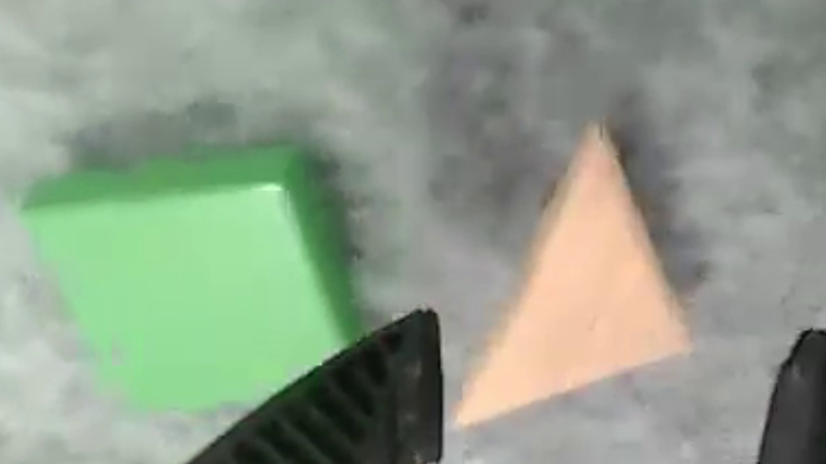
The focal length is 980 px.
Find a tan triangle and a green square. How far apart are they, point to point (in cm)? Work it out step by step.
Tan triangle: pixel (575, 290), depth ≈ 13.0 cm
Green square: pixel (193, 268), depth ≈ 12.1 cm
Offset across the image ≈ 4.7 cm
Depth offset = 13.0 − 12.1 = 0.9 cm
Total distance = √(offset across the image² + depth offset²) = √(4.7² + 0.9²) = 4.8 cm
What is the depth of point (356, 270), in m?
0.133
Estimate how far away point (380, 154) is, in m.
0.125
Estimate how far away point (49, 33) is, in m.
0.118
